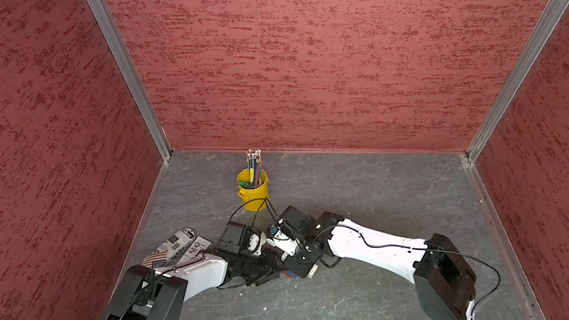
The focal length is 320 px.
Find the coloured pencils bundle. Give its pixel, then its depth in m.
(255, 162), 0.977 m
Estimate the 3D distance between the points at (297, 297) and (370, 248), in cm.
40.4
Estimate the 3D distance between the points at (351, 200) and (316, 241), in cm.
48.9
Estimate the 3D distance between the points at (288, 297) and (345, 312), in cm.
16.0
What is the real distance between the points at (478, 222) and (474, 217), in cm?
2.4
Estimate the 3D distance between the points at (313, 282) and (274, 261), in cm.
15.5
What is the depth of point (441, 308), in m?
0.504
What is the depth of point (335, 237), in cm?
60.8
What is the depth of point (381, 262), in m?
0.564
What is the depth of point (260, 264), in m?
0.817
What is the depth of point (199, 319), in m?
0.846
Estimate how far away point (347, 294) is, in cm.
89.3
